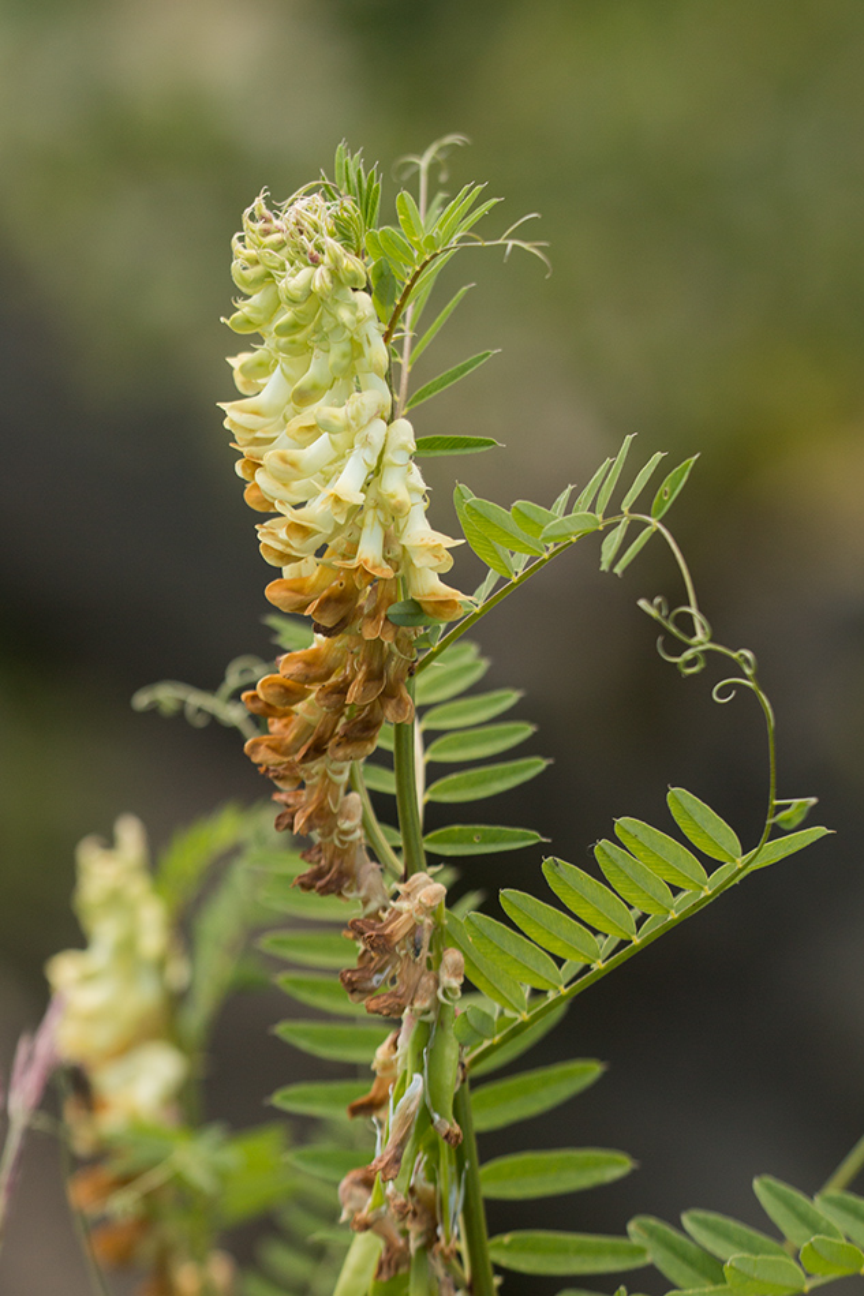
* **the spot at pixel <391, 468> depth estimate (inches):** 7.5
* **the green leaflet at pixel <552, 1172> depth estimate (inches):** 9.2
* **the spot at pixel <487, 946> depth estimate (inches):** 8.1
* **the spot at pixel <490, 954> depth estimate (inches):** 8.1
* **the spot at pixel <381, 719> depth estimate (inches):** 7.5
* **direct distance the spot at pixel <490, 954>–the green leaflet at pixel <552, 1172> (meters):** 0.048
